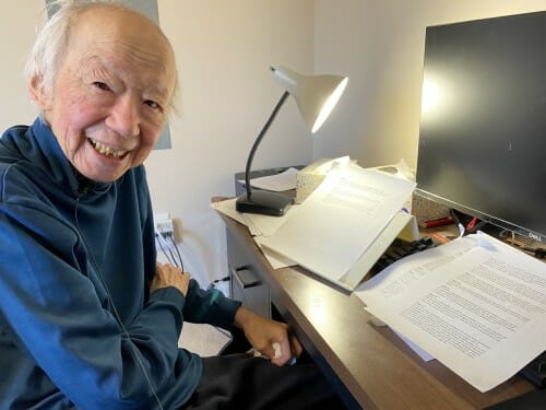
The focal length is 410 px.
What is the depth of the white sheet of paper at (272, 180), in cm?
153.9
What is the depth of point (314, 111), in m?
1.09
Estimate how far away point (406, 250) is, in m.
0.91
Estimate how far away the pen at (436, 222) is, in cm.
109.3
